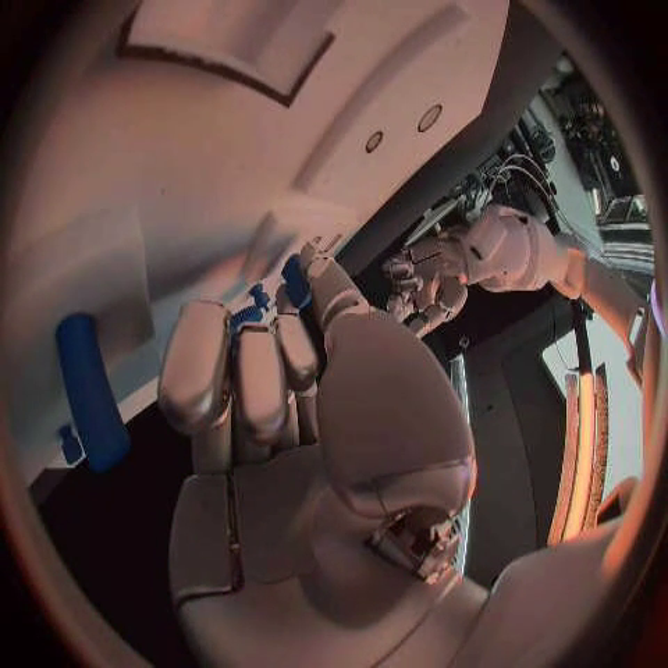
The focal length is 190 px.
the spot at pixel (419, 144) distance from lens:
10 cm
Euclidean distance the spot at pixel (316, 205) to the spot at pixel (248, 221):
4 cm
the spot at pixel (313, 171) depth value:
8 cm
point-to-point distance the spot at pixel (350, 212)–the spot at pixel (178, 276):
13 cm
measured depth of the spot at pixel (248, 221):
8 cm
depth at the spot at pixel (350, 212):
15 cm
